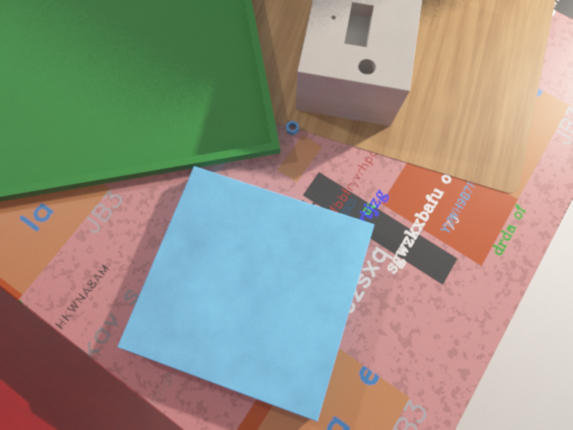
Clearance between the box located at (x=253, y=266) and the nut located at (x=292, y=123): 7.3 cm
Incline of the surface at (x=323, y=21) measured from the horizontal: 0 degrees
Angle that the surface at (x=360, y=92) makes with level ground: 90 degrees
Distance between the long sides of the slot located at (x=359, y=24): 2.2 cm
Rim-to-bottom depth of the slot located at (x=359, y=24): 1.7 cm
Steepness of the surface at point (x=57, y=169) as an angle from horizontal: 0 degrees
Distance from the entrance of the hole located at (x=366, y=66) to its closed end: 1.7 cm
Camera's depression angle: 76 degrees
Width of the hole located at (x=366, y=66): 1.7 cm
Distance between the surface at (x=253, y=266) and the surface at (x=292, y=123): 15.9 cm
